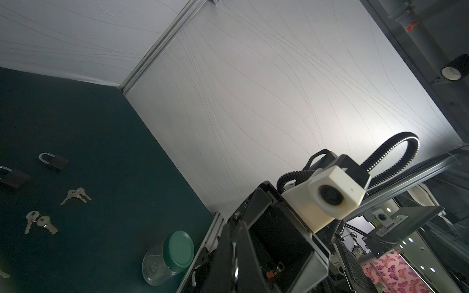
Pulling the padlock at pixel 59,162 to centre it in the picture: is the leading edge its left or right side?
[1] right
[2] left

1

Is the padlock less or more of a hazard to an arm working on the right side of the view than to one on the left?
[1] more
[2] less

2

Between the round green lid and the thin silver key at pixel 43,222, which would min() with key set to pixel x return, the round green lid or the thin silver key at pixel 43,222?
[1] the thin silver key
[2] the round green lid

1

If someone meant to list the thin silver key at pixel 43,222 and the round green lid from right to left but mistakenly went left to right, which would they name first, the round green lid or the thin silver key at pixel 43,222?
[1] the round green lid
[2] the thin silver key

2

